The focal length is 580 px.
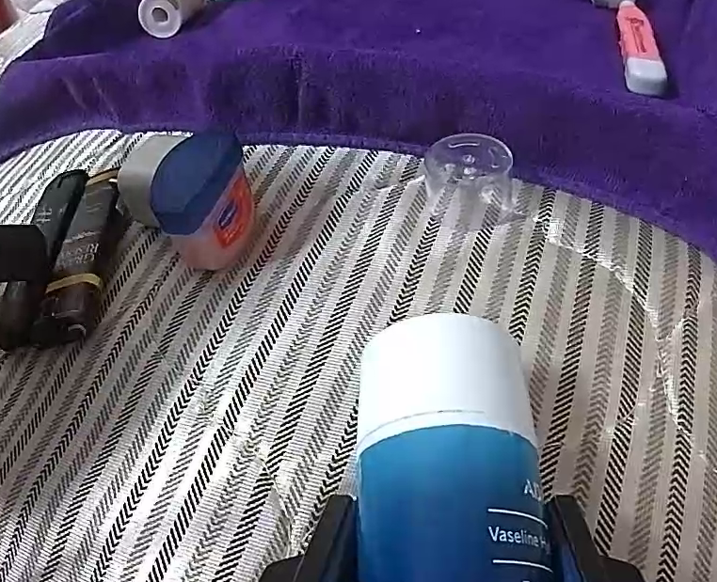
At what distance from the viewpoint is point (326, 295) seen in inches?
6.50

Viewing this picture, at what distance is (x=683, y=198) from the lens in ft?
0.493

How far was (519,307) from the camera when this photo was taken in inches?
6.00

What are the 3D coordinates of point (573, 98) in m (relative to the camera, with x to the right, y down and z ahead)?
(0.060, -0.057, 0.153)

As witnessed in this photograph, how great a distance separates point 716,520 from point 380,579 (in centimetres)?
8.2

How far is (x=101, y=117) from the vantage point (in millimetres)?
247

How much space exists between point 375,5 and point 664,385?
24.2 centimetres

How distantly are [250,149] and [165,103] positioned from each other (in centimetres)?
4.8

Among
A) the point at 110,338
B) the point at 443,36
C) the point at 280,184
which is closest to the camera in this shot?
the point at 110,338

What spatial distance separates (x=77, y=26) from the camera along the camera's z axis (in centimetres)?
27.9

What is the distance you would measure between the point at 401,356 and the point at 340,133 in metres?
0.119

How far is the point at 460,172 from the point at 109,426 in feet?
0.439

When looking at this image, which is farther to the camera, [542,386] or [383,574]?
[542,386]

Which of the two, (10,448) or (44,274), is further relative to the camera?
(44,274)

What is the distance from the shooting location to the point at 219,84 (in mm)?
202

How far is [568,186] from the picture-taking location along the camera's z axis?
174mm

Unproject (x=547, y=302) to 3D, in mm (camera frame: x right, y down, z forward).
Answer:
(51, 3, 152)

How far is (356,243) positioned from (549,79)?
76 mm

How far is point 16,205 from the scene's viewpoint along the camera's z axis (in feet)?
0.764

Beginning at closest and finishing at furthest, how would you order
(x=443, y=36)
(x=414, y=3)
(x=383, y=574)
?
(x=383, y=574) → (x=443, y=36) → (x=414, y=3)

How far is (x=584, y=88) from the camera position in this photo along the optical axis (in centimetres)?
15.2

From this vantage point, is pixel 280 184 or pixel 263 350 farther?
pixel 280 184

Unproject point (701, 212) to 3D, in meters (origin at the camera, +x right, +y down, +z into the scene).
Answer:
(0.099, -0.026, 0.148)
